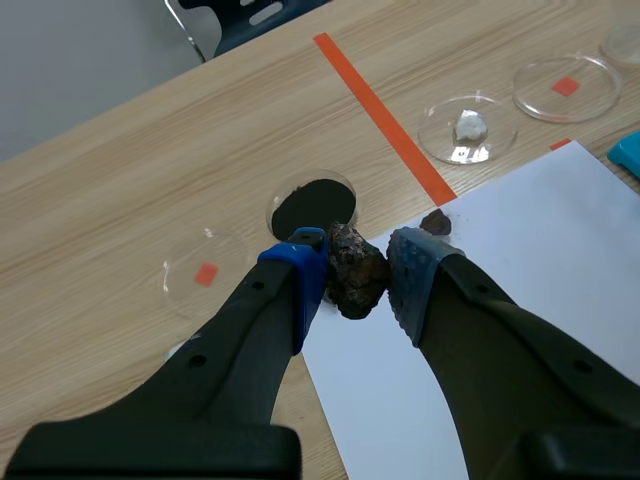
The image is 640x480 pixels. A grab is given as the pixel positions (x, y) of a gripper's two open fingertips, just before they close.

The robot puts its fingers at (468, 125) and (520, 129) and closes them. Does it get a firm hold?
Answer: No

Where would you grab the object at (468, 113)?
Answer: [[443, 129], [498, 129]]

